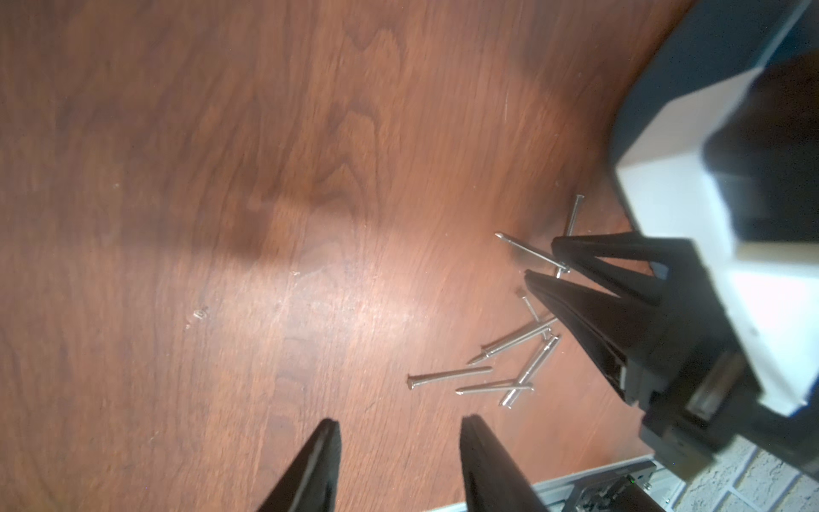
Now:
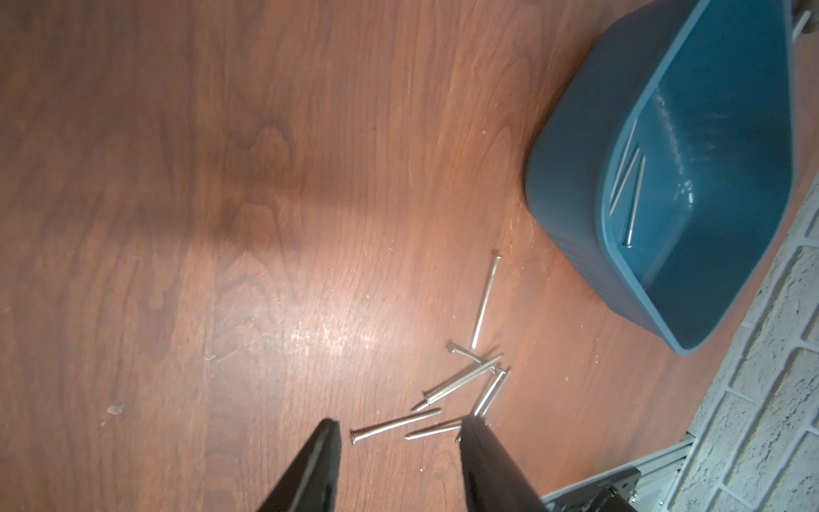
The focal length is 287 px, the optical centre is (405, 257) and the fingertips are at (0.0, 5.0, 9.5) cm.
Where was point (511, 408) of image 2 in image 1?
[554, 378]
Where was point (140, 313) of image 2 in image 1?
[238, 212]
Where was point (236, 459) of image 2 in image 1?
[302, 387]
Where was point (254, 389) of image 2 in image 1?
[330, 316]
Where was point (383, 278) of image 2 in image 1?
[463, 217]
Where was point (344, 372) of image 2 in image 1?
[413, 313]
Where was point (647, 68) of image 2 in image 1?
[777, 17]
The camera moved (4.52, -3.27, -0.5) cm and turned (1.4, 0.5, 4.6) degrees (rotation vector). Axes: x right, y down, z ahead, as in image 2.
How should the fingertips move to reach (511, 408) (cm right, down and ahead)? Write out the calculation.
Match in image 1: (554, 378)
Lens distortion: small
With the camera's turn undone = (554, 378) rotated by (-1.4, -0.5, -4.6) degrees = (562, 373)
Shift in x = 562 - 511 = 51 px
Pixels from centre = 562 - 405 = 157 px
Depth = (focal length × move right - pixels from centre × move ahead) / shift = (287 × 4.52 - 157 × (-0.5)) / 51 = (1297.24 - (-78.5)) / 51 = 1375.74 / 51 = 27.0 cm
Right of the camera ≈ 10.0 cm
Down from the camera ≈ 13.3 cm
Offset = (right, down, depth) - fingertips = (10.0, 13.3, 27.0) - (0.0, 5.0, 9.5) = (10.0, 8.3, 17.5) cm
Between the fingers? no
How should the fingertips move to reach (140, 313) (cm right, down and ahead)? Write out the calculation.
Match in image 1: (238, 212)
Lens distortion: small
With the camera's turn undone = (238, 212) rotated by (-1.4, -0.5, -4.6) degrees = (232, 233)
Shift in x = 232 - 140 = 92 px
Pixels from centre = 232 - 405 = -173 px
Depth = (focal length × move right - pixels from centre × move ahead) / shift = (287 × 4.52 - (-173) × (-0.5)) / 92 = (1297.24 - 86.5) / 92 = 1210.74 / 92 = 13.2 cm
Right of the camera ≈ -12.2 cm
Down from the camera ≈ 2.4 cm
Offset = (right, down, depth) - fingertips = (-12.2, 2.4, 13.2) - (0.0, 5.0, 9.5) = (-12.2, -2.6, 3.7) cm
Between the fingers? no
